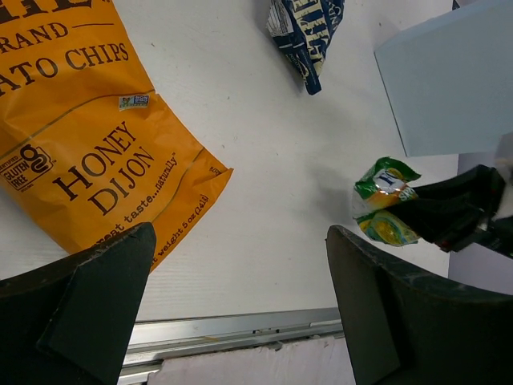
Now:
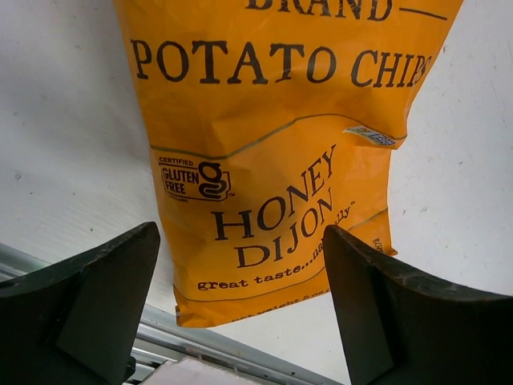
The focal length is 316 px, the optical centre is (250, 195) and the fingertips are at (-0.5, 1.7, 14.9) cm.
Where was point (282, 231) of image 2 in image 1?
[113, 174]
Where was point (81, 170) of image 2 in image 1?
out of view
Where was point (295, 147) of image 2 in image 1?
[84, 125]
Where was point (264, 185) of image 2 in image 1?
[73, 148]
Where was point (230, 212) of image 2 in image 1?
[64, 175]
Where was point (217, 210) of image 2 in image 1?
[55, 178]
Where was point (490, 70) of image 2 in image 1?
[191, 42]
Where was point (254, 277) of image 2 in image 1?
[122, 217]
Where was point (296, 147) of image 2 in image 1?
[86, 125]
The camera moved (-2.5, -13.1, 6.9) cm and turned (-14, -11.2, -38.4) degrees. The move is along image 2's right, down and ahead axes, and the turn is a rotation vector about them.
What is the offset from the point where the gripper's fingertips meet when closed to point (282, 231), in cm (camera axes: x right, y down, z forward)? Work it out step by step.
Same point in image 1: (113, 174)
Lens distortion: small
Corrected for the turn = (113, 174) rotated by (14, 11.2, 38.4) degrees = (238, 38)
Parallax in y = 38 − 231 = -193 px
Pixels from centre = 38 − 195 = -157 px
Depth = (focal length × move down − pixels from centre × move ahead) ÷ parallax = (316 × (-13.1) − (-157) × 6.9) ÷ (-193) = (-4139.6 − (-1083.3)) ÷ (-193) = -3056.3 ÷ (-193) = 15.8 cm
Right of the camera = (x − centre x) × depth ÷ focal length = (282 − 250) × 15.8 ÷ 316 = 1.6 cm
Down from the camera = (y − centre y) × depth ÷ focal length = (231 − 195) × 15.8 ÷ 316 = 1.8 cm
From the fingertips = (right, down, depth) − fingertips = (1.6, 1.8, 15.8) − (-0.5, 1.7, 14.9) = (2.1, 0.1, 0.9) cm
If I closed now, would that point be between the fingertips? maybe
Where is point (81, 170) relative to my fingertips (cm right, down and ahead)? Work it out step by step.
Same point in image 1: out of view, so can't triangulate
Estimated depth ≈ 17.3 cm
Right of the camera ≈ -9.4 cm
Down from the camera ≈ -1.4 cm
From the fingertips = (right, down, depth) − fingertips = (-9.4, -1.4, 17.3) − (-0.5, 1.7, 14.9) = (-8.9, -3.1, 2.4) cm
If I closed now, would that point be between the fingertips? no
